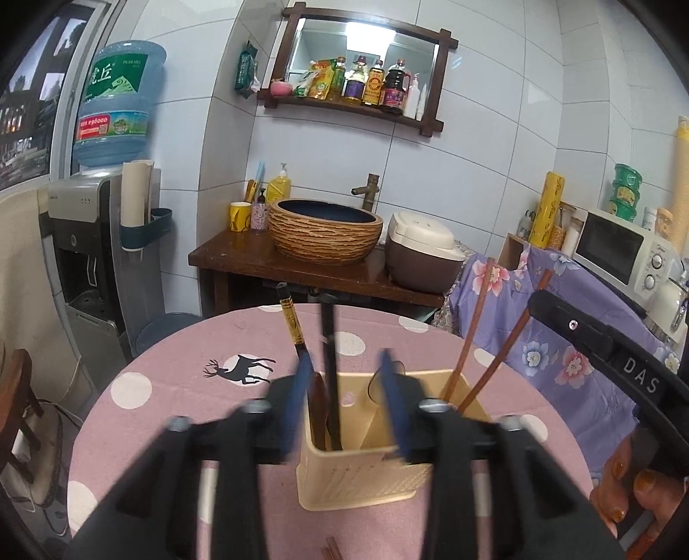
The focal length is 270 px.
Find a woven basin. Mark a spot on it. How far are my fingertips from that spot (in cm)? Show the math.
Where the fingertips would meet: pixel (344, 358), depth ≈ 13.1 cm
Woven basin: pixel (325, 228), depth ≈ 70.4 cm
Forward = object depth - fingertip depth = 70.4 - 13.1 = 57.3 cm
Right of the fingertips ≈ -5.2 cm
Down from the fingertips ≈ -19.8 cm
Total distance = sqrt(forward^2 + right^2 + down^2) = sqrt(57.3^2 + (-5.2)^2 + (-19.8)^2) = 60.8 cm
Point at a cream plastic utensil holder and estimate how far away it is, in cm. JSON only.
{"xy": [366, 470], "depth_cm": 15.4}
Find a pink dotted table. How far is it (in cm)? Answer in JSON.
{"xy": [181, 371], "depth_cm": 32.7}
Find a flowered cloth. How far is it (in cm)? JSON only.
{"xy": [538, 381], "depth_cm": 71.2}
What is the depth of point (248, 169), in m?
1.01
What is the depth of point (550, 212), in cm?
86.4
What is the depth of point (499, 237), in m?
1.15
